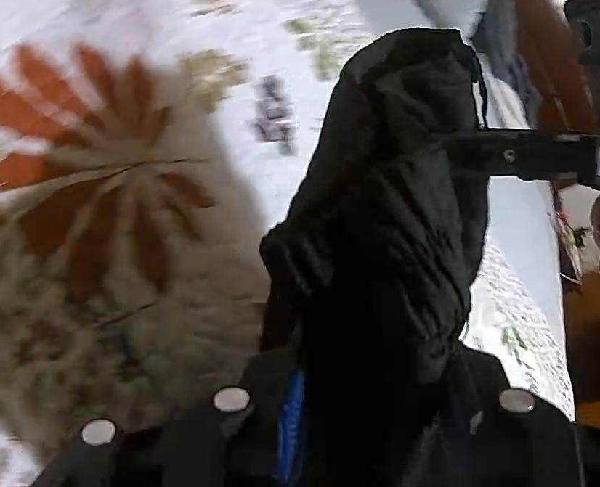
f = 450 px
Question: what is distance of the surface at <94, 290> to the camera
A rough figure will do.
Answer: Around 202 millimeters

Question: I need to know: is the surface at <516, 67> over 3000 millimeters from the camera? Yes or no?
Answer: No

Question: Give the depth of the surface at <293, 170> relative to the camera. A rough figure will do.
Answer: Around 386 millimeters

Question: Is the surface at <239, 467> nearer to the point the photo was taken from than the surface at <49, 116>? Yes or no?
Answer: Yes

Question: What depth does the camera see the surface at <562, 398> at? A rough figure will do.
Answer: Around 874 millimeters

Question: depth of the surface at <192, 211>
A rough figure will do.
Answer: Around 273 millimeters

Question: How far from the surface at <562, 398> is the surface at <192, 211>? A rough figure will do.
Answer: Around 981 millimeters

